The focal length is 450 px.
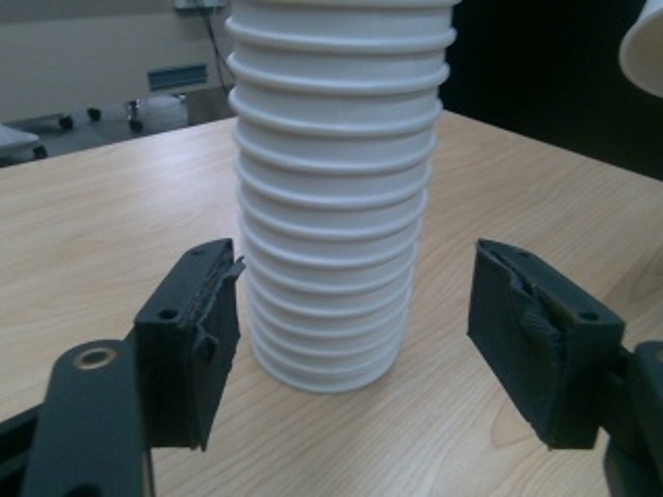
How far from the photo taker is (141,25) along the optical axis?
1.366 m

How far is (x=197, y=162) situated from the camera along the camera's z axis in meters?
0.456

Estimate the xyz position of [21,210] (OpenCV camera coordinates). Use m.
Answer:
(-0.262, -0.032, 0.364)

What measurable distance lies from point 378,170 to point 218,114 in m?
1.875

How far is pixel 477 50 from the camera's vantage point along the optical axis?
46.45 inches

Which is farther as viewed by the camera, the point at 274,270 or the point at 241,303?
the point at 241,303

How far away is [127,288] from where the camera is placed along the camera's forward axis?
11.46 inches

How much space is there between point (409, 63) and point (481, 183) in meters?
0.315

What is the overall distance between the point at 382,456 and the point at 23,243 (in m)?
0.300

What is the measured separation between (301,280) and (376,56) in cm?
9.4

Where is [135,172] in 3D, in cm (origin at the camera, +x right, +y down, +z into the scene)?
(-19.3, -7.4, 43.2)

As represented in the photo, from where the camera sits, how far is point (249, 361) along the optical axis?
0.248 m

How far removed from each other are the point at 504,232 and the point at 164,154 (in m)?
0.345

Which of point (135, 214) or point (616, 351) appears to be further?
point (135, 214)

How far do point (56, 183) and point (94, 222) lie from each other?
0.299ft

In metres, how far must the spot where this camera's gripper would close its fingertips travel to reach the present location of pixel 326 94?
0.067

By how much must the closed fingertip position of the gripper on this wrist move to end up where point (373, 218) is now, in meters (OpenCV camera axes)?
(0.013, -0.014, 0.069)

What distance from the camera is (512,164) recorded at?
0.489m

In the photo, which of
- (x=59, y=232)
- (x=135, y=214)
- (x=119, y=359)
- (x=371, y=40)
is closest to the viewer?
(x=119, y=359)

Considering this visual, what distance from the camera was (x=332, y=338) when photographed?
0.209 metres

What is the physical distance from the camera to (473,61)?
1.203 meters

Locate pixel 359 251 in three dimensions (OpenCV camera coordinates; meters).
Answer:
(0.011, 0.001, 0.187)

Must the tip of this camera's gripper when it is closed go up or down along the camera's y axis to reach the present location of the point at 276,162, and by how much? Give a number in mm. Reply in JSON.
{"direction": "up", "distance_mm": 34}

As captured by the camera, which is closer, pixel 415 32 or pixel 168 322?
pixel 168 322

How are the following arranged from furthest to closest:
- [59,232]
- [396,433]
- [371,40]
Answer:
[59,232] > [396,433] > [371,40]

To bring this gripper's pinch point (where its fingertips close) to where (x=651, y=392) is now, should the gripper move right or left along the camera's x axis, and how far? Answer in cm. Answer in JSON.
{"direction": "right", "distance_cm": 3.8}

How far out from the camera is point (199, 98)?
198.9 centimetres
